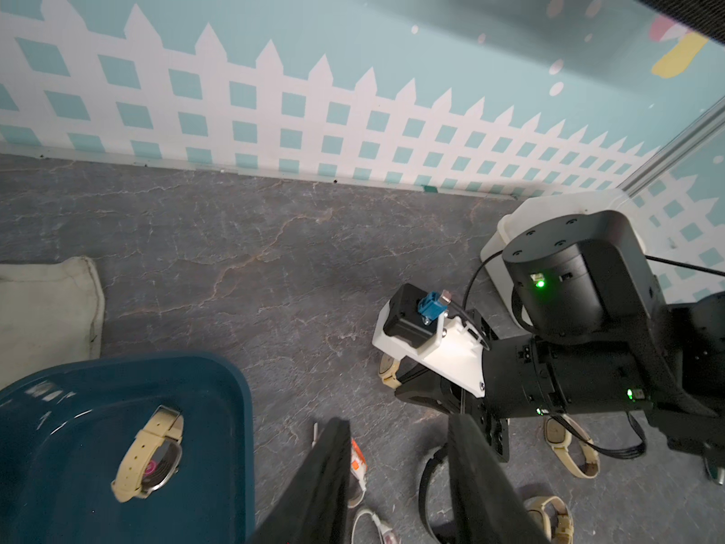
- How far from the camera would you say the point at (696, 251) is? Give it in centimetres.
- About 58.1 cm
- Along the viewing direction, how far away is the point at (321, 54)? Give it in centimetres.
- About 36.6 cm
- What's the camera depth reading for the point at (648, 139)? Give it in centimetres.
- About 57.7 cm
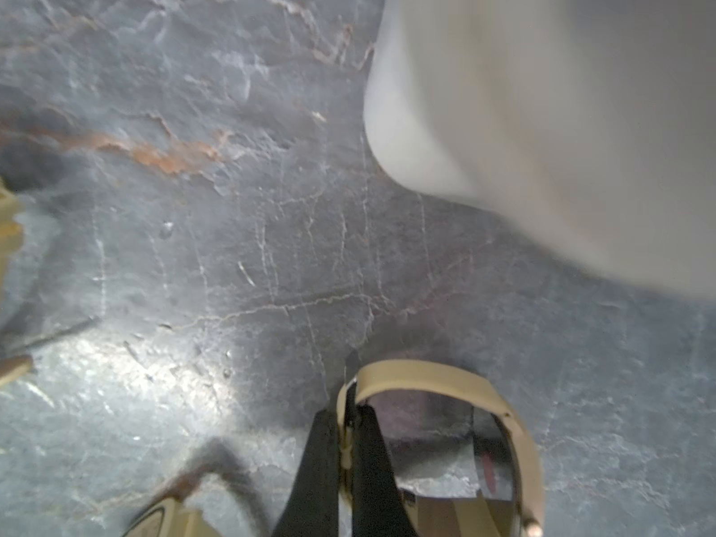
- How far from the camera would you say the point at (515, 381) is? Give it in centimetres.
- About 11.5 cm
- Along the viewing direction, how far away is the point at (517, 361)? Give it in centimetres.
- About 11.3 cm
- What's the camera depth reading for the point at (453, 458)? Give it in centimetres.
- About 11.6 cm
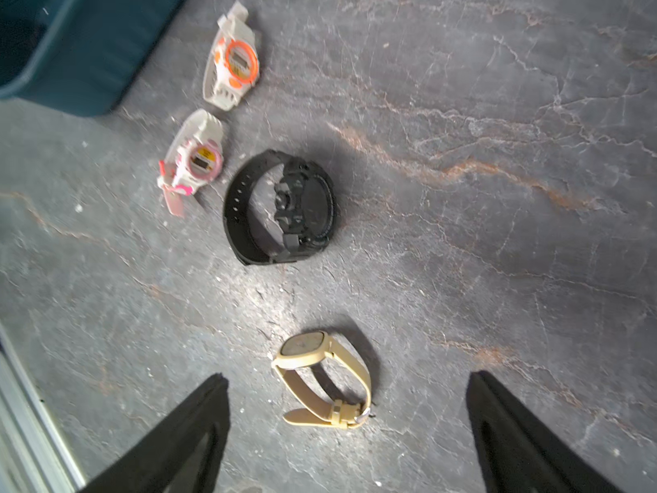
- How far from the camera would you say the point at (184, 445) is? Give it in centimetres.
- About 7.6 cm
- Along the viewing direction, how far away is the point at (614, 273)? Give it in centimetres.
- About 15.0 cm
- What's the camera depth reading for the point at (258, 37)? Give it in centimetres.
- About 22.7 cm
